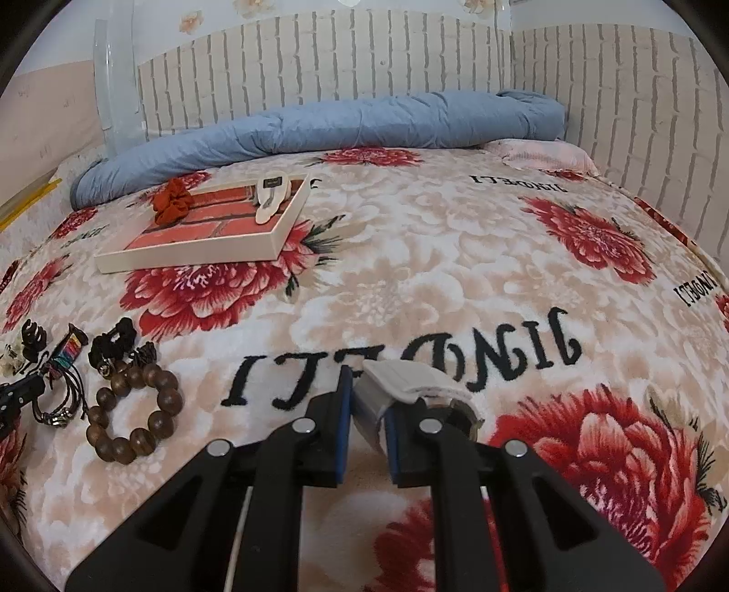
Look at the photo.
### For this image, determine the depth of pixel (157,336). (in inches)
8.3 inches

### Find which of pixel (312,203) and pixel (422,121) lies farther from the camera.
pixel (422,121)

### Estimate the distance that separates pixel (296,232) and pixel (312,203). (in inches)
4.0 inches

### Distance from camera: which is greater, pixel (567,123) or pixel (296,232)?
pixel (567,123)

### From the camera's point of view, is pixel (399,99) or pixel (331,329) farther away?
pixel (399,99)

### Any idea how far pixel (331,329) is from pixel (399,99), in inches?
36.7 inches

